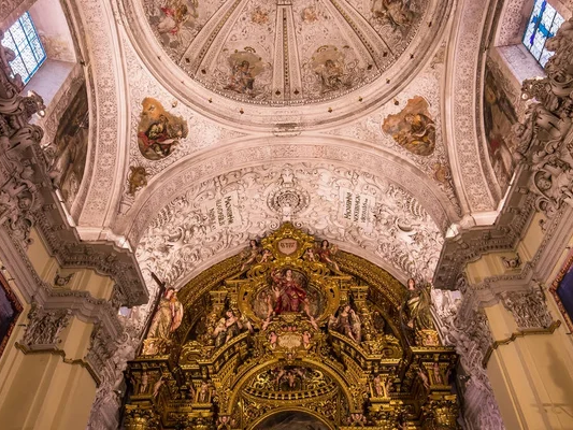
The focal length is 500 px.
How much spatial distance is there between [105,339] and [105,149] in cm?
428

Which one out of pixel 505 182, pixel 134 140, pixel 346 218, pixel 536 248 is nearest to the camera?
pixel 536 248

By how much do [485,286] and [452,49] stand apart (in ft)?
17.9

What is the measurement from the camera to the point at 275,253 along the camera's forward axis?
1413 centimetres

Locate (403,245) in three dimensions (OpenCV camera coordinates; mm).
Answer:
(3061, 800, 13130)

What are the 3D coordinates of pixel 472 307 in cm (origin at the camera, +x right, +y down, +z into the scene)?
(328, 164, 884)

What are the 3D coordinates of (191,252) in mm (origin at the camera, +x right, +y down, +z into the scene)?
(-2583, 1014, 13819)

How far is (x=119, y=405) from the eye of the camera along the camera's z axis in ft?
36.1

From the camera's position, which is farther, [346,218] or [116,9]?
[346,218]

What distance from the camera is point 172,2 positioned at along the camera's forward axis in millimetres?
12447

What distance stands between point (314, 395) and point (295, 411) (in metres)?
0.58

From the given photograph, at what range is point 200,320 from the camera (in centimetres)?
1371

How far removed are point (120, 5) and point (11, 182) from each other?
18.1ft

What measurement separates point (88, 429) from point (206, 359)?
3.06 m

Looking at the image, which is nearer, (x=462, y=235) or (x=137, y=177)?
(x=462, y=235)

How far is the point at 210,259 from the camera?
14.4m

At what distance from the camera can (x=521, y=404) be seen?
7.12 meters

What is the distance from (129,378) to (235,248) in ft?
15.5

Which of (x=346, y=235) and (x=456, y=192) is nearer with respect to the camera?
(x=456, y=192)

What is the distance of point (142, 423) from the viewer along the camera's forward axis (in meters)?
10.5

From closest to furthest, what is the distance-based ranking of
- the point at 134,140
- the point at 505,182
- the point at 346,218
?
the point at 505,182
the point at 134,140
the point at 346,218

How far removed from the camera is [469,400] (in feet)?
34.3

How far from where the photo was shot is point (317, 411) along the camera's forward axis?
36.7ft
